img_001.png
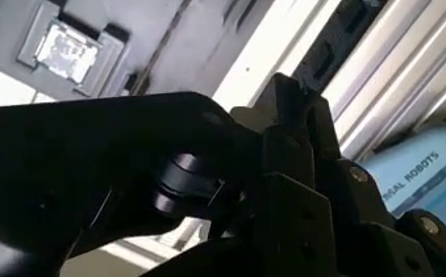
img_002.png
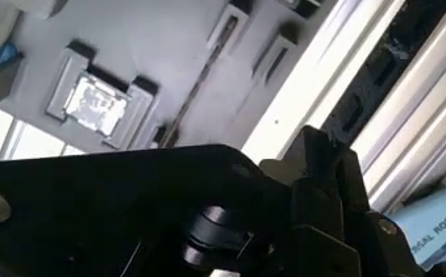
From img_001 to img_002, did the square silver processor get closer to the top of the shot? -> no
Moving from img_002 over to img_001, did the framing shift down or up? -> down
